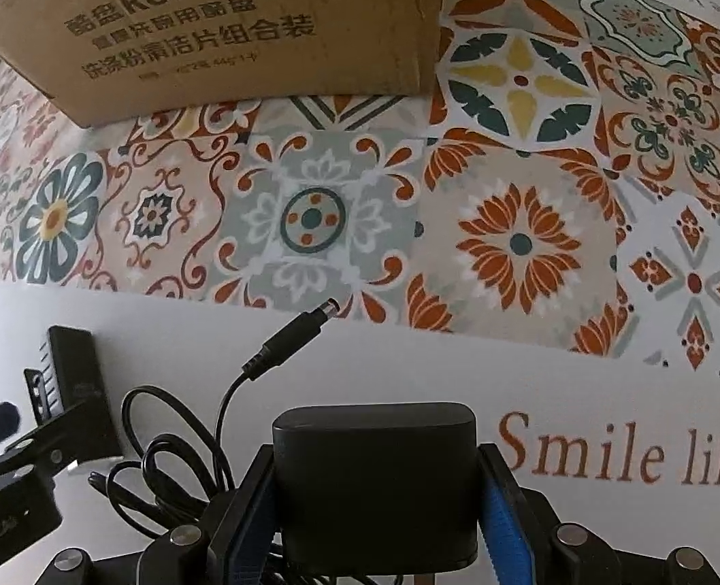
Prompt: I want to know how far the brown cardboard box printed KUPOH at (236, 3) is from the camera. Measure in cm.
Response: About 14.0 cm

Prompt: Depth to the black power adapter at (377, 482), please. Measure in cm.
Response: About 9.3 cm

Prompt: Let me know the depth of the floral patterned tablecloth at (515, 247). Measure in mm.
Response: About 168 mm

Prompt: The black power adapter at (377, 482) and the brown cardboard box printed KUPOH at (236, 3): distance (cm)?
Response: About 18.4 cm

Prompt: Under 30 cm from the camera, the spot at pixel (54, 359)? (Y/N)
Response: Y

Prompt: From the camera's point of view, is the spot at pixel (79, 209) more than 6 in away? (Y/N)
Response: Y

